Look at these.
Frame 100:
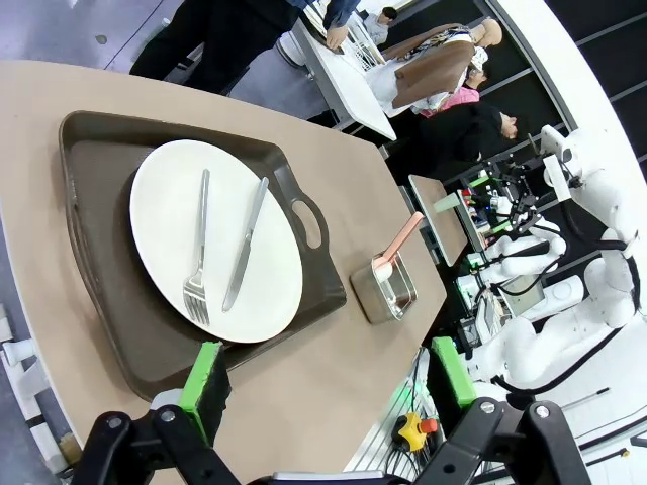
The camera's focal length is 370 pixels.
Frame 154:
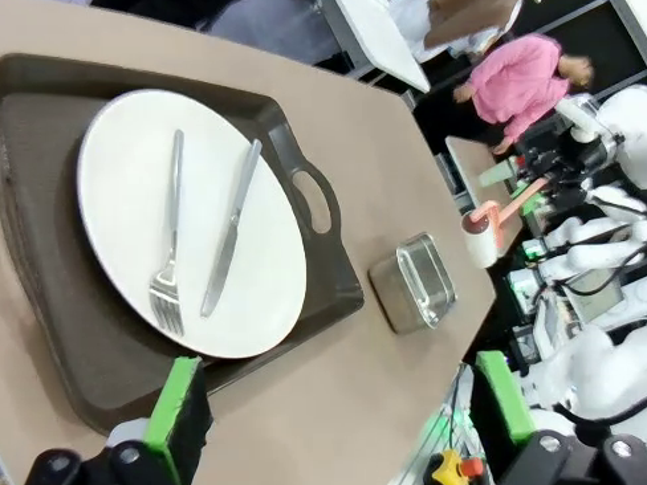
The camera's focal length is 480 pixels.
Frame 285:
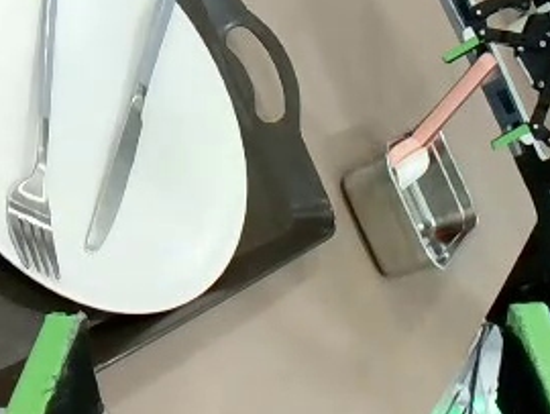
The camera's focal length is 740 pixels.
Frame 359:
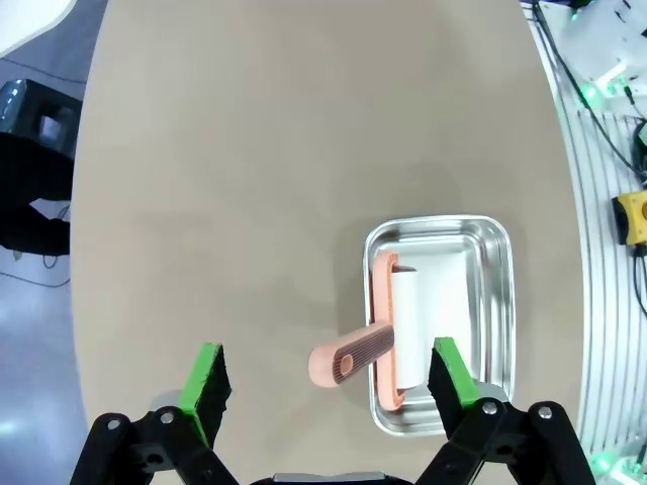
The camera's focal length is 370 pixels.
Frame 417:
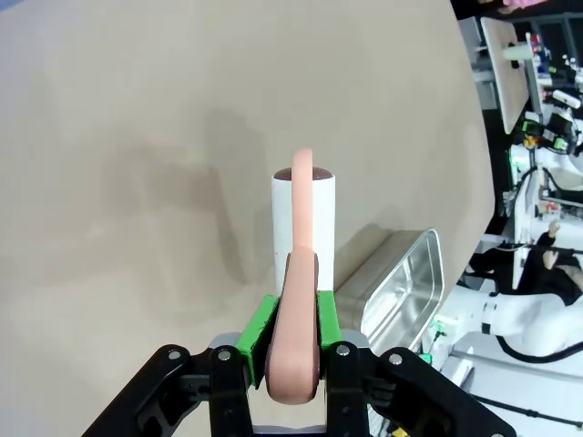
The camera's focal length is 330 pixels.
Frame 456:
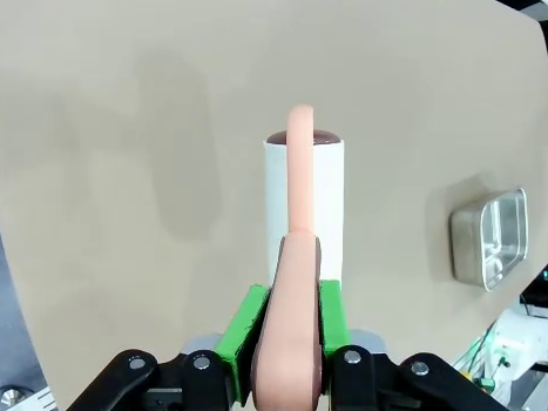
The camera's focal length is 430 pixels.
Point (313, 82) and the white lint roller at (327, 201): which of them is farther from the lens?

point (313, 82)

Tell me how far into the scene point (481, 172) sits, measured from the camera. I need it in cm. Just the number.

63.2

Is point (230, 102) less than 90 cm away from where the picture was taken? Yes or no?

Yes

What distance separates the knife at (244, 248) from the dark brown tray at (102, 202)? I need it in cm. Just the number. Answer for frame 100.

18.4

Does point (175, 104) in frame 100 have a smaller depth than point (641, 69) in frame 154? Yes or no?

Yes

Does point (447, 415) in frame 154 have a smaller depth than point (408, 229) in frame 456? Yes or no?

No

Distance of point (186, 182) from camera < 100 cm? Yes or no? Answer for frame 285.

Yes

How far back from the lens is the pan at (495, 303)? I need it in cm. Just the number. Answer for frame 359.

31.1

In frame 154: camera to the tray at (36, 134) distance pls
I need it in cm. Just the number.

31.9

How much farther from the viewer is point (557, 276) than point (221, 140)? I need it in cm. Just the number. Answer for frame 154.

152.3

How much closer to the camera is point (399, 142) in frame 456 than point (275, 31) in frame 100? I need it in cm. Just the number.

55.6

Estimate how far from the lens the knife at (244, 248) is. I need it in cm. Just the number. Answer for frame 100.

44.5

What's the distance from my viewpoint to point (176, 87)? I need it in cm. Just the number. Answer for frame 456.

32.5

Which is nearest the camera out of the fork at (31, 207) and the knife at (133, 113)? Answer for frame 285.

fork

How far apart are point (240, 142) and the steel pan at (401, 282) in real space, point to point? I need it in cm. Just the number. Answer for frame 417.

31.3

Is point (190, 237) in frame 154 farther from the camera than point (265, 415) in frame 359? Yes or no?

Yes

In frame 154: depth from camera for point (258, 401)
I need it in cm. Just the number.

40.8

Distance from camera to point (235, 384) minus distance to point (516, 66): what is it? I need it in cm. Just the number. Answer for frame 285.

-168.4

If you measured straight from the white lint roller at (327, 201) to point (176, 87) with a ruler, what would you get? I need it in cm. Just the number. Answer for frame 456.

17.9

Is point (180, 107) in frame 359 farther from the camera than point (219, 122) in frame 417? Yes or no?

Yes

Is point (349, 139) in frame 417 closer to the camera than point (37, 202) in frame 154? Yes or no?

No

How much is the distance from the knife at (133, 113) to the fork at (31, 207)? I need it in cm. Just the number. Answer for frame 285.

10.9

